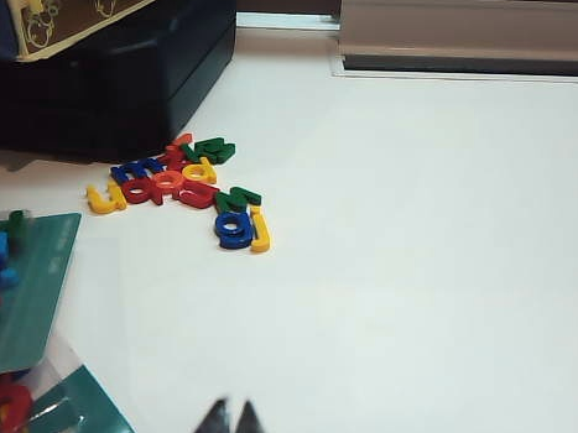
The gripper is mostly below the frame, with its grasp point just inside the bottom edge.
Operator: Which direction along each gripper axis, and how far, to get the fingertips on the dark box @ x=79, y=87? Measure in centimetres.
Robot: Left: 13.4 cm, down: 3.9 cm, forward: 30.5 cm
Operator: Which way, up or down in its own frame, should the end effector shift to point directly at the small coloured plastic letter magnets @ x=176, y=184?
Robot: Down
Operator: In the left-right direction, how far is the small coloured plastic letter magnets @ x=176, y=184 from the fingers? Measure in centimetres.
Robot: Left: 7.0 cm
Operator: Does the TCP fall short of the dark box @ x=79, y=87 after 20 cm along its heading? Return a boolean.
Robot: True
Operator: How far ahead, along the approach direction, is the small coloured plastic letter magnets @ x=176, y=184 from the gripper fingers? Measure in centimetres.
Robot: 27.9 cm
